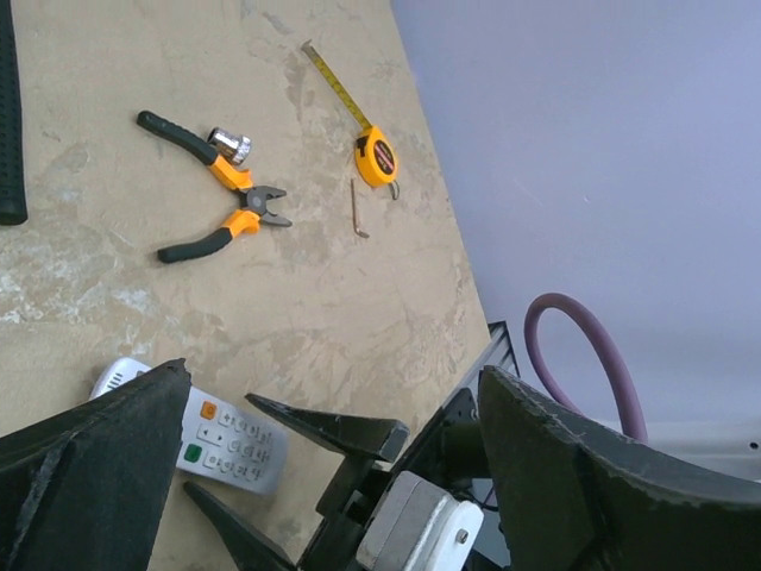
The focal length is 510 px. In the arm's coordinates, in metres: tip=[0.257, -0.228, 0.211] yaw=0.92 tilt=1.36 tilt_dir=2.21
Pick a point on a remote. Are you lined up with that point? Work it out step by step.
Remote: pixel (232, 451)
Going straight down, the gripper lands at: (36, 424)
Offset right in the image ≈ 0.111 m
Offset up in the image ≈ -0.007 m
Image right, in the arm's axes = (cos(yaw), sin(yaw)) = (cos(0.92), sin(0.92)) = (0.606, 0.796)
Image up, in the arm's axes = (-sin(yaw), cos(yaw)) = (-0.796, 0.606)
Move = offset right · image right + offset up · image up = 0.111 · (0.606, 0.796) + (-0.007) · (-0.796, 0.606) = (0.073, 0.084) m
Goal = tip + move = (0.257, -0.228) + (0.073, 0.084) = (0.330, -0.144) m
Distance to move = √(0.073² + 0.084²) = 0.111 m
Lined up (within 0.02 m)? 0.111 ≥ 0.02, so no
